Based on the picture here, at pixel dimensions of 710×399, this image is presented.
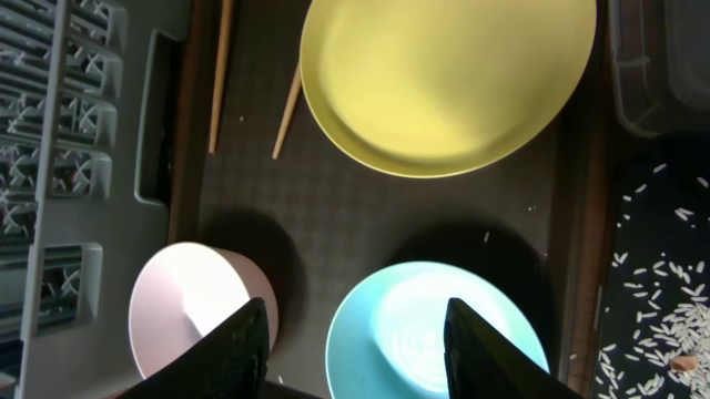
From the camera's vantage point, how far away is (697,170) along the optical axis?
0.192 metres

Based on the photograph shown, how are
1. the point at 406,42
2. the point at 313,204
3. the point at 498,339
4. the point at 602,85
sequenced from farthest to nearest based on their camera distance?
the point at 313,204 → the point at 406,42 → the point at 602,85 → the point at 498,339

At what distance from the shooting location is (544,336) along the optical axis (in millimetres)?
214

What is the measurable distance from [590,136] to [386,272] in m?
0.144

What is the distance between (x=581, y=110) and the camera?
0.213 m

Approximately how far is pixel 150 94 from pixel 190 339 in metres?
0.213

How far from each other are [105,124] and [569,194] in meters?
0.333

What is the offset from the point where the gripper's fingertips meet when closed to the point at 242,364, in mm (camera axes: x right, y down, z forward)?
(-23, 0, -20)

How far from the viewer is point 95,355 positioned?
0.280 metres

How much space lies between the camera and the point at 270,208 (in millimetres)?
289

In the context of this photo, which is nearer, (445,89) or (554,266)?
(554,266)

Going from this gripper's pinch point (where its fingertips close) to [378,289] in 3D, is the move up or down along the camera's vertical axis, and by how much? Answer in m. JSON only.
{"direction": "down", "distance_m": 0.024}

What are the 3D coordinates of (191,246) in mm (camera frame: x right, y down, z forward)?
(-116, 35, 259)

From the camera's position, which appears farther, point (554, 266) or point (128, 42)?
point (128, 42)

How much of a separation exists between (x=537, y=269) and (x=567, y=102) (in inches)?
4.05

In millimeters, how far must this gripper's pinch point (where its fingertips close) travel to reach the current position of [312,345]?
192

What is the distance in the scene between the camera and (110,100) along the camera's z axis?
0.279m

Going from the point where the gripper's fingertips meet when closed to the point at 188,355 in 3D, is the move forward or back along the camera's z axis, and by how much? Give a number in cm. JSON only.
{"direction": "back", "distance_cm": 3.1}

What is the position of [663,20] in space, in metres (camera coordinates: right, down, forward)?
(0.174, -0.099, 0.200)

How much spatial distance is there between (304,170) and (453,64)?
13.0cm

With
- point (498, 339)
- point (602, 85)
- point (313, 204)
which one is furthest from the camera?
point (313, 204)

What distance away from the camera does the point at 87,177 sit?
26.8 centimetres

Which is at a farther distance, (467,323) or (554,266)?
(554,266)

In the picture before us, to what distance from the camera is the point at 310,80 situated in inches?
10.37

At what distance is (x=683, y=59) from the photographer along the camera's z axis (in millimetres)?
196

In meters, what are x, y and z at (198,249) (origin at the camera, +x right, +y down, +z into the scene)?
(-0.113, 0.038, 0.263)

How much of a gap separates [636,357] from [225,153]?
1.031ft
